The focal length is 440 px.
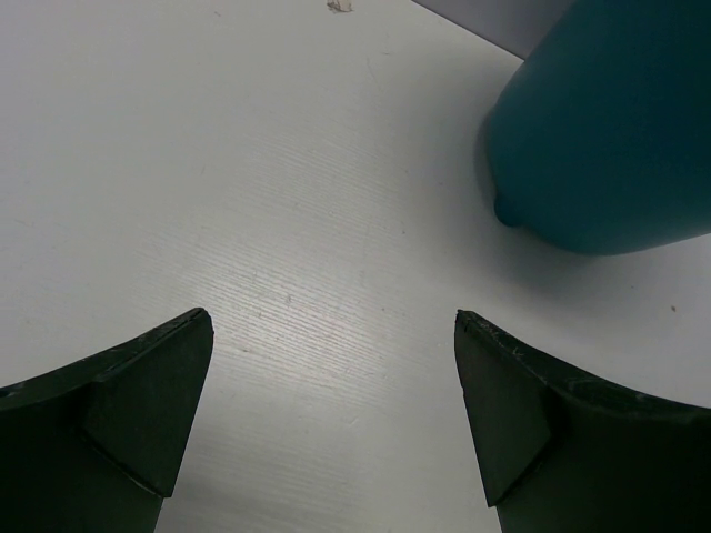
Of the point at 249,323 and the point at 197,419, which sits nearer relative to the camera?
the point at 197,419

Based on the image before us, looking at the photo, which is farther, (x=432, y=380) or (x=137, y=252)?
(x=432, y=380)

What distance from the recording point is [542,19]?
0.440 meters

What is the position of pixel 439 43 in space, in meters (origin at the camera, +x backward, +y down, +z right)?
(-0.453, -0.238, 0.097)

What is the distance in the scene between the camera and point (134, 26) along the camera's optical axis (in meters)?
0.367

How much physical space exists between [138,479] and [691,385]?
1.711ft

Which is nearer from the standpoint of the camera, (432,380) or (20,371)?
(20,371)

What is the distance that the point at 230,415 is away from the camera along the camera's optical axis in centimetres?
31.1

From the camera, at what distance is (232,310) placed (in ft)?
1.083

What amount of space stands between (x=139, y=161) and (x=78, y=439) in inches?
12.12

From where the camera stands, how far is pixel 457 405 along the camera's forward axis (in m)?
0.360

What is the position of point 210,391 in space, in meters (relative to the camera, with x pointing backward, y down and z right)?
(-0.312, 0.087, -0.098)

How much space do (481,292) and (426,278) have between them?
0.181ft

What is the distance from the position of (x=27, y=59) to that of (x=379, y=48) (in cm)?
30.2

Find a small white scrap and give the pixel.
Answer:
[340,6]

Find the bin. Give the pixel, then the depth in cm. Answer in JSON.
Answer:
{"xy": [611, 122], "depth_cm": 27.7}

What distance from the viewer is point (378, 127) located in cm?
40.7

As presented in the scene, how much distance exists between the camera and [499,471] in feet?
0.345

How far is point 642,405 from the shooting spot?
0.068 m
